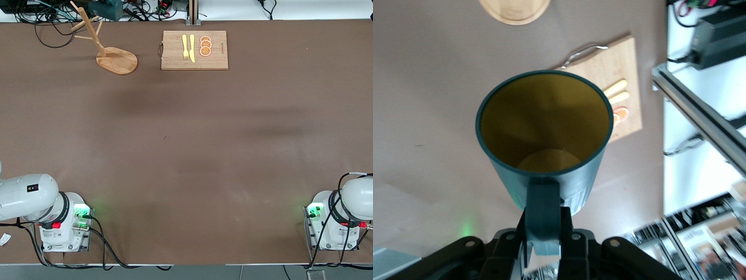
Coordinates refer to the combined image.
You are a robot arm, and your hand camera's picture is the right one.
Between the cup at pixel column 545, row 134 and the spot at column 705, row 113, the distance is 44.3 centimeters.
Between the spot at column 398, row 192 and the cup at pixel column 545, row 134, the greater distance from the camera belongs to the spot at column 398, row 192.
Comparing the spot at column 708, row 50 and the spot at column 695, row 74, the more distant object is the spot at column 695, row 74.
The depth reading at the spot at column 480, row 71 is 49.4 centimeters.
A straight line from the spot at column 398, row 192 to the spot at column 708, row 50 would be 95.3 centimeters long.
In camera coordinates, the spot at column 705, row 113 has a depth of 48.5 centimeters.
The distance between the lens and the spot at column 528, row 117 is 17.2 centimeters.
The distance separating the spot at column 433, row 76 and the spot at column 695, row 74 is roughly 70.3 centimeters.
